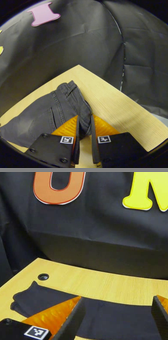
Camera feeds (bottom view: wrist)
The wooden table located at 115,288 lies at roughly 54.8 centimeters from the camera.
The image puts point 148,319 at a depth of 35.6 centimeters.
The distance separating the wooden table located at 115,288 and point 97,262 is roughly 16.1 centimeters.
